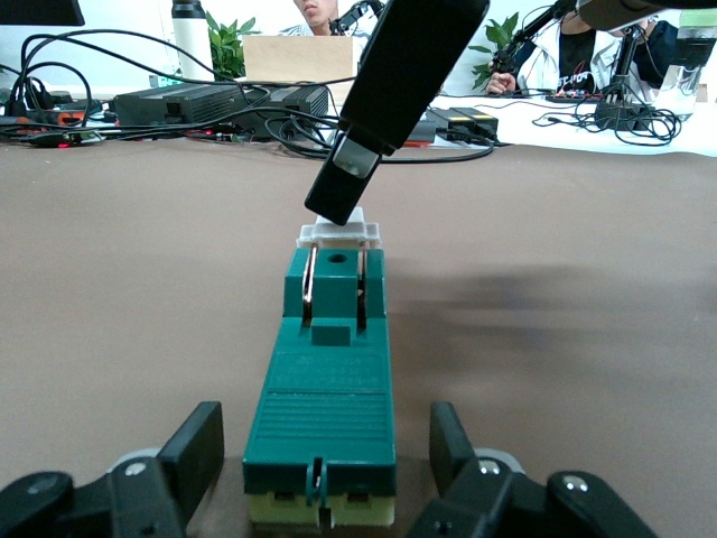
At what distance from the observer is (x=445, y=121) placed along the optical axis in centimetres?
68.0

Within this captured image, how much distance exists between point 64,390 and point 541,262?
0.276 metres

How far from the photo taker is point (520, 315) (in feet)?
0.772

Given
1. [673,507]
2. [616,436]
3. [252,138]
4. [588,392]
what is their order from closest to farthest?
[673,507], [616,436], [588,392], [252,138]

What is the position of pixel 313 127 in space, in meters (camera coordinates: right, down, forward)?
(-0.068, -0.204, 0.603)

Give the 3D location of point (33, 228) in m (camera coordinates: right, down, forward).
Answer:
(-0.257, -0.036, 0.336)

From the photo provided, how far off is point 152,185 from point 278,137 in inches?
7.14

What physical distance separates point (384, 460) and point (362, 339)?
5.5cm

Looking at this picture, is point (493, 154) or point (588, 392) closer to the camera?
point (588, 392)

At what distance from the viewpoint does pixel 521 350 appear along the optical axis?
8.25 inches

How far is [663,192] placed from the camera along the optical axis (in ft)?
1.423

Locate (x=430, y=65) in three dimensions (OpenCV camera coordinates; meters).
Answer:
(0.026, -0.077, 0.160)

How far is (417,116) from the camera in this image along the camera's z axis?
17.0 centimetres

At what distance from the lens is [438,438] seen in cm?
13.7

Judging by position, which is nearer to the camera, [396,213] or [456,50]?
[456,50]

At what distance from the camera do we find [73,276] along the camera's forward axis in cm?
27.0

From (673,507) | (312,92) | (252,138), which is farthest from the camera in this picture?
(312,92)

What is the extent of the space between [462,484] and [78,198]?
0.427 metres

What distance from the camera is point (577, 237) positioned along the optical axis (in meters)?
0.331

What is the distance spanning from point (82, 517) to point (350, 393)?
7.6 cm

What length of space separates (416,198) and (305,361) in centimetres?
27.8

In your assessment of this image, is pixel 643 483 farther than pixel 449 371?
No

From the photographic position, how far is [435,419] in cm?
14.3
